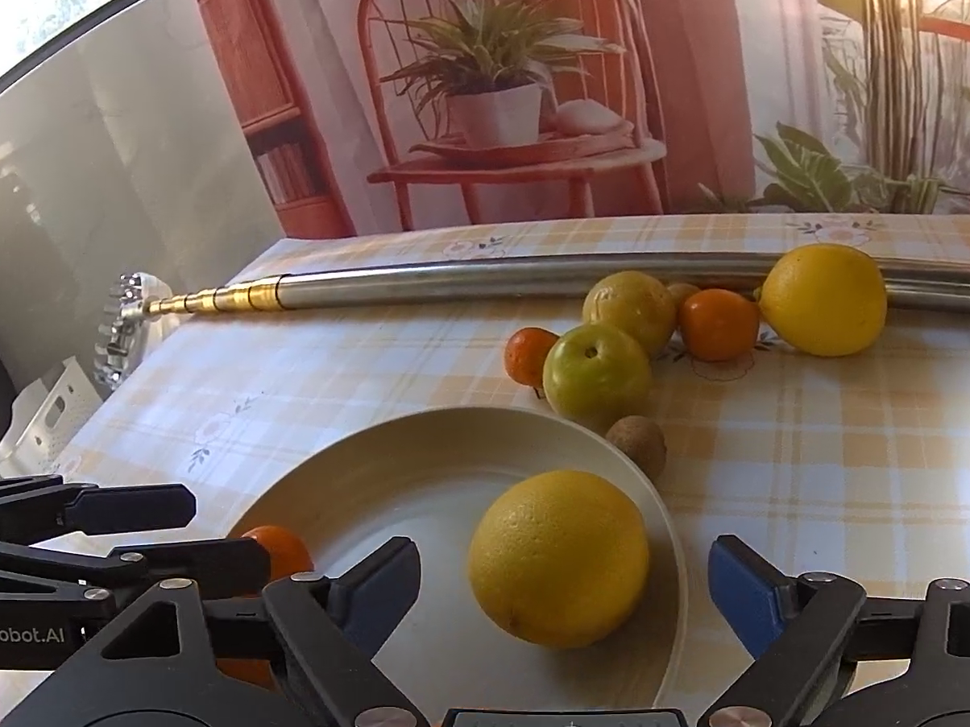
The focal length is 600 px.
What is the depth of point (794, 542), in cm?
20.9
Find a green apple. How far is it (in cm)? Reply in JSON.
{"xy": [597, 366], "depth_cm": 25.3}
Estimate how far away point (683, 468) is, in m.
0.249
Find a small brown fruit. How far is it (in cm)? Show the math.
Pixel: (639, 443)
Opposite edges: (619, 420), (665, 463)
Apparent span = sqrt((665 - 619)^2 + (463 - 420)^2) = 63 px
Real span: about 2.6 cm
Depth = focal length * real span / apparent span = 600 * 2.6 / 63 = 24.8 cm
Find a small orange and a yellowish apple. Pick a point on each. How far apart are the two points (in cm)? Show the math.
Small orange: pixel (530, 354), depth: about 28.9 cm
Yellowish apple: pixel (631, 310), depth: about 28.2 cm
Difference across the image: about 5.2 cm
Depth difference = 28.9 - 28.2 = 0.7 cm
Straight-line distance = sqrt(difference across the image^2 + depth difference^2) = sqrt(5.2^2 + 0.7^2) = 5.2 cm
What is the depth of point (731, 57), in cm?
58.6
